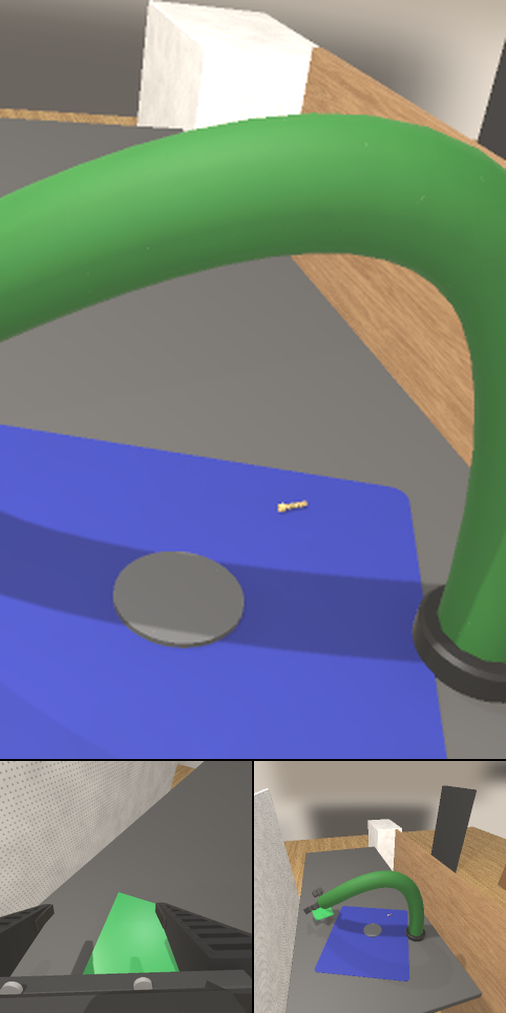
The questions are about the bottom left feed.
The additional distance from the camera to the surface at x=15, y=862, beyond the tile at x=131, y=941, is 140 millimetres.
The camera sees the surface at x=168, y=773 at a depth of 744 millimetres.
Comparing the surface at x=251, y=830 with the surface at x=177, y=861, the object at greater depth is the surface at x=251, y=830.
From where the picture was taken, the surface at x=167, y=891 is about 196 millimetres away.
